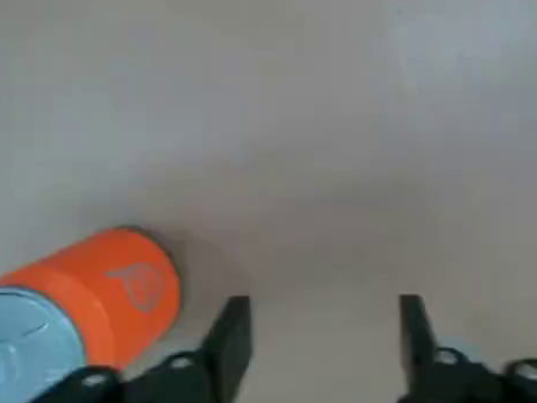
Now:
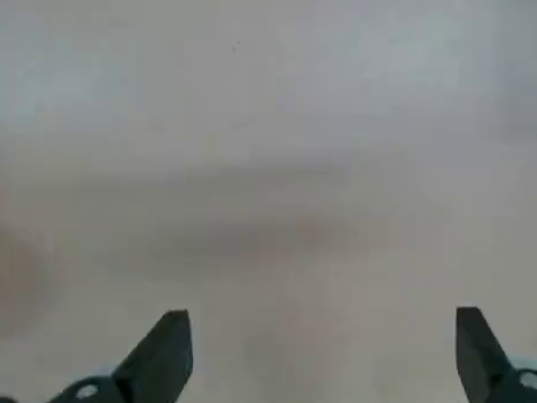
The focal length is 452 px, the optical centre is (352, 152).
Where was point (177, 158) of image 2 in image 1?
[364, 130]
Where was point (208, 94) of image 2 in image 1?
[385, 58]
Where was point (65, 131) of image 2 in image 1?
[251, 126]
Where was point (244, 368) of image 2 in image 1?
[470, 335]
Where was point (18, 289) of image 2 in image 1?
[232, 291]
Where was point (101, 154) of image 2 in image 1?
[289, 142]
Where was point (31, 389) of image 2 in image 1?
[262, 387]
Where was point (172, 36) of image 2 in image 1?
[338, 8]
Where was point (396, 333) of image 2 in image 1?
out of view
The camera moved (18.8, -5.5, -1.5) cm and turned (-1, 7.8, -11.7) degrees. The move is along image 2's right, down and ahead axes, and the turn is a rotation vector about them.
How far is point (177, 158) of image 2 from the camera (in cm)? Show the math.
Same point in image 1: (364, 130)
Lens distortion: small
With the camera's turn undone = (364, 130) rotated by (1, -7.8, 11.7) degrees = (308, 119)
Parallax in x = 308 − 177 = 131 px
Pixels from centre = 308 − 352 = -44 px
Depth = (focal length × move right − pixels from centre × move ahead) / parallax = (452 × 18.8 − (-44) × (-1.5)) / 131 = (8497.6 − 66) / 131 = 8431.6 / 131 = 64.4 cm
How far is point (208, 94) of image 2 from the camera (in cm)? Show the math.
Same point in image 1: (385, 58)
Lens distortion: small
With the camera's turn undone = (385, 58) rotated by (1, -7.8, 11.7) degrees = (343, 53)
Parallax in x = 343 − 208 = 135 px
Pixels from centre = 343 − 352 = -9 px
Depth = (focal length × move right − pixels from centre × move ahead) / parallax = (452 × 18.8 − (-9) × (-1.5)) / 135 = (8497.6 − 13.5) / 135 = 8484.1 / 135 = 62.8 cm
